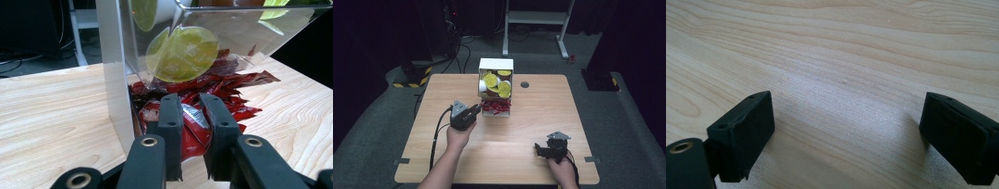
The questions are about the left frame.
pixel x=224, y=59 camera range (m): 0.165
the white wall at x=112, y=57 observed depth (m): 0.208
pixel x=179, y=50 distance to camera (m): 0.139
